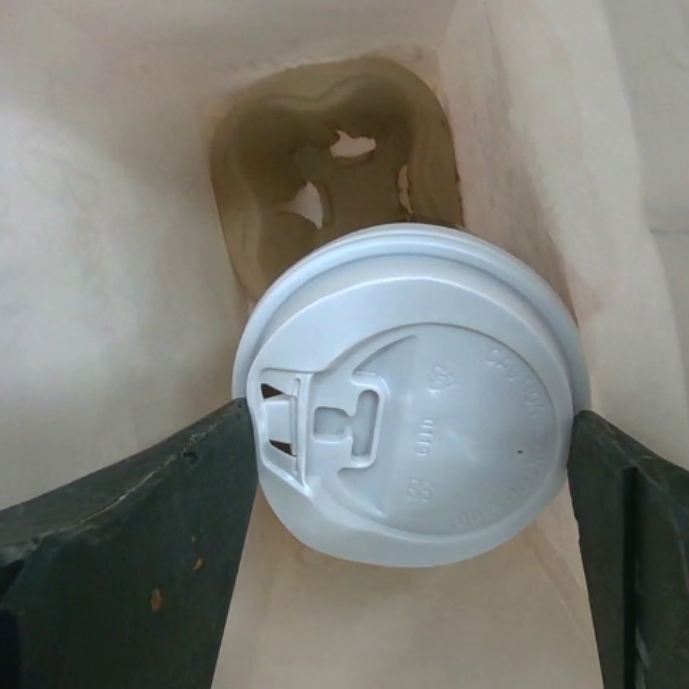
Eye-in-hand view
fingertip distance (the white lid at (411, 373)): 19 mm
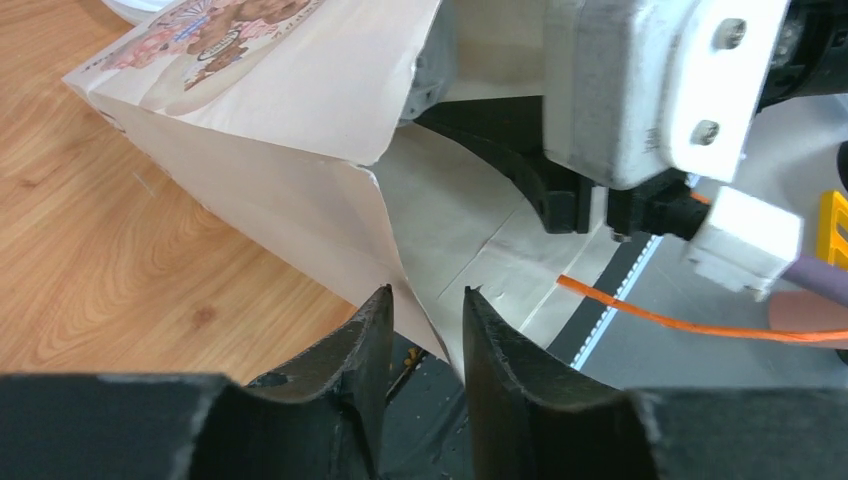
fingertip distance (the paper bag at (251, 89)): 86 mm
